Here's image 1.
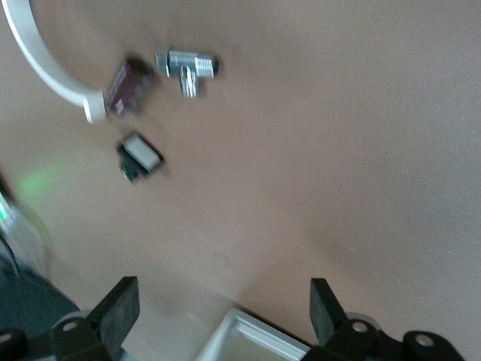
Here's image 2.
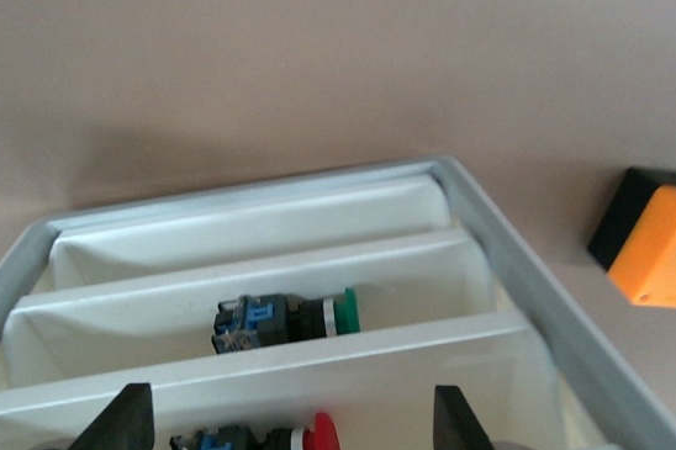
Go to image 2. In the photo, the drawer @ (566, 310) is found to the right of the gripper.
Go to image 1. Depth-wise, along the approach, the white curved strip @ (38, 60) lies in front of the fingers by 177 mm.
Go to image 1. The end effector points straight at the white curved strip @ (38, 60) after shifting 220 mm to the left and 186 mm up.
